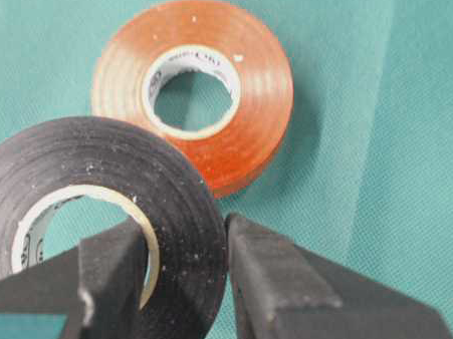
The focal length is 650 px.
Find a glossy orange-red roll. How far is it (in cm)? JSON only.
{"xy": [210, 36], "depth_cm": 24.1}
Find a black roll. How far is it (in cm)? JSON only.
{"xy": [53, 155], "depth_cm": 15.6}
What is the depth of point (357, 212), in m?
0.245
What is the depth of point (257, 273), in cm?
10.9
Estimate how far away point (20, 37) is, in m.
0.264
